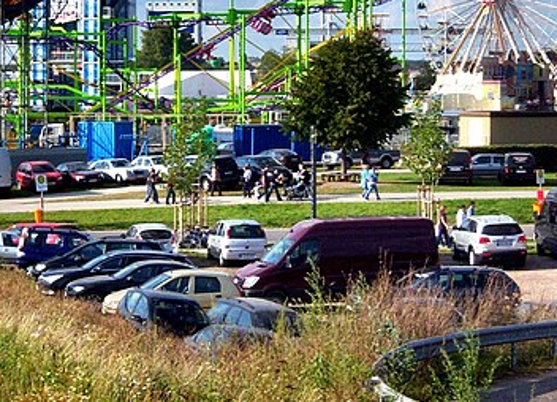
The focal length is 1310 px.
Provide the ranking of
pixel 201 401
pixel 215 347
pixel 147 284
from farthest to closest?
pixel 147 284 > pixel 215 347 > pixel 201 401

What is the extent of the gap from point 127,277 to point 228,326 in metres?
10.6

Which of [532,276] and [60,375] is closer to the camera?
[60,375]

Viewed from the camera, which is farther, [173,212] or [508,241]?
[173,212]

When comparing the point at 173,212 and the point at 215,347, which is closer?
the point at 215,347

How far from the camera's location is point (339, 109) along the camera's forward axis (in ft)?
209

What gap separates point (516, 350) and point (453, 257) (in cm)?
1904

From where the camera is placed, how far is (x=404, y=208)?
50345 mm

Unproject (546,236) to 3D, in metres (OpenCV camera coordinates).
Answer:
(8.01, 1.05, 39.81)

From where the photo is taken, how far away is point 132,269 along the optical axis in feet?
91.2

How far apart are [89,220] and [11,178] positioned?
1876cm

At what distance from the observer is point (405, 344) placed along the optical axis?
51.6 feet

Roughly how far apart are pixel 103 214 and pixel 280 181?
11274 millimetres

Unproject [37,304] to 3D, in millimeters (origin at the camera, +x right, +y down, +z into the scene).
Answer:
(-3201, 1374, 17429)

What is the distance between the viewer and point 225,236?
37857mm

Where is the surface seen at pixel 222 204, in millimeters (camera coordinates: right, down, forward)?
(-2340, 161, 54693)

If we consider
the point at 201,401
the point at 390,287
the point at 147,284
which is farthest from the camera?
the point at 147,284

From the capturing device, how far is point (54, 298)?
20.1 m

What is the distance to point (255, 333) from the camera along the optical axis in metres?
16.8

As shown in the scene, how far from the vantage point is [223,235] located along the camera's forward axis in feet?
124

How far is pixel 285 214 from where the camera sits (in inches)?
1967

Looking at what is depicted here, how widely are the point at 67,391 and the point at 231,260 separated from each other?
2579 centimetres

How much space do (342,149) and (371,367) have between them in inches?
2044
